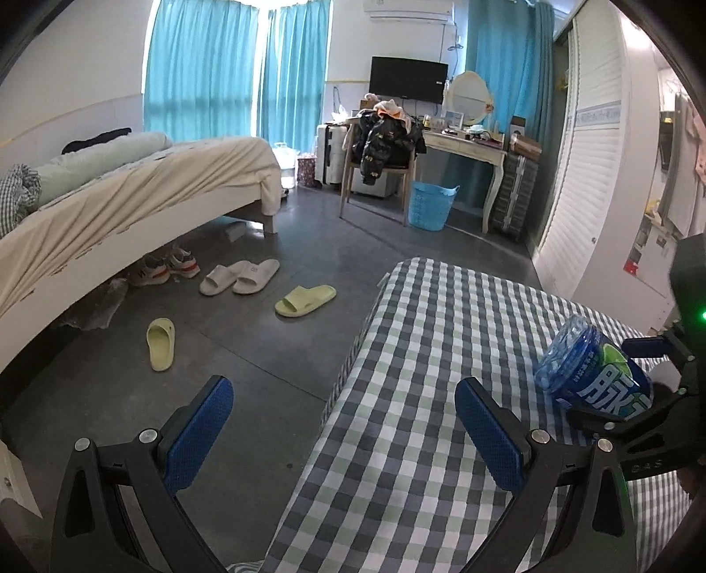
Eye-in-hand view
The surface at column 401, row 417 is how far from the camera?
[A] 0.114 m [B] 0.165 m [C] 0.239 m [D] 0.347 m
B
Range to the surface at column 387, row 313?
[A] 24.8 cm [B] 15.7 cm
A
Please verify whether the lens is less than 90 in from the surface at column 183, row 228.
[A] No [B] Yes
B
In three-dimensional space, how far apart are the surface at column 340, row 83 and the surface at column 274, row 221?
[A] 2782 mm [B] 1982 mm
B
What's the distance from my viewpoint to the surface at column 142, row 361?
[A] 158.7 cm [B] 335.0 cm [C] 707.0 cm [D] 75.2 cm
D
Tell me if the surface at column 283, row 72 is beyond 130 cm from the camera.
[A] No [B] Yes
B
